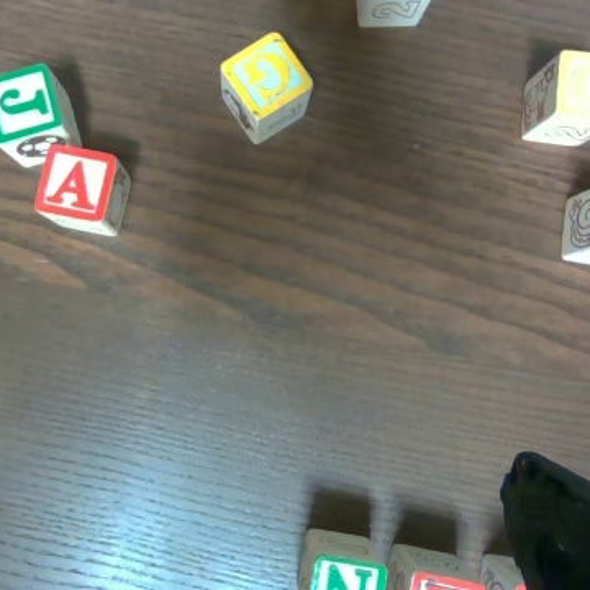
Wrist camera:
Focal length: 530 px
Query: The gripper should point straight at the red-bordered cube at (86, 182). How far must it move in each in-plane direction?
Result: 2.6 inches left and 0.7 inches up.
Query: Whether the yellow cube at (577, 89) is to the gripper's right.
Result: yes
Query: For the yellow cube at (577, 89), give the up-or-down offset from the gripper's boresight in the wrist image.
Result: Looks like 2.1 inches up.
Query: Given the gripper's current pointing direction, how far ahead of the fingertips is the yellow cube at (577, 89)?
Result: 6.8 inches forward.
